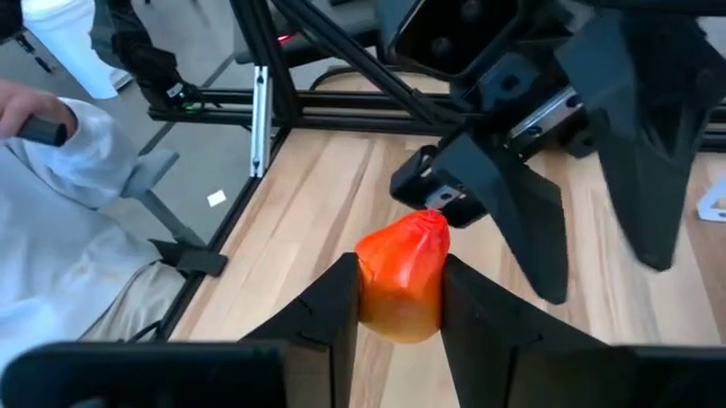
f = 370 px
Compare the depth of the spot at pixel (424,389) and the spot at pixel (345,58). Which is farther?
spot at pixel (345,58)

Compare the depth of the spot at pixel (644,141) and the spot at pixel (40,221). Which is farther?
spot at pixel (40,221)

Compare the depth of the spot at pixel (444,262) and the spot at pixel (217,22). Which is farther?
spot at pixel (217,22)

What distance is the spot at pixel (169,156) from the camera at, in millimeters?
694

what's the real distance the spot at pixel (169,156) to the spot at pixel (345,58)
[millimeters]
429

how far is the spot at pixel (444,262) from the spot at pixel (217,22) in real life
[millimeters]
3394

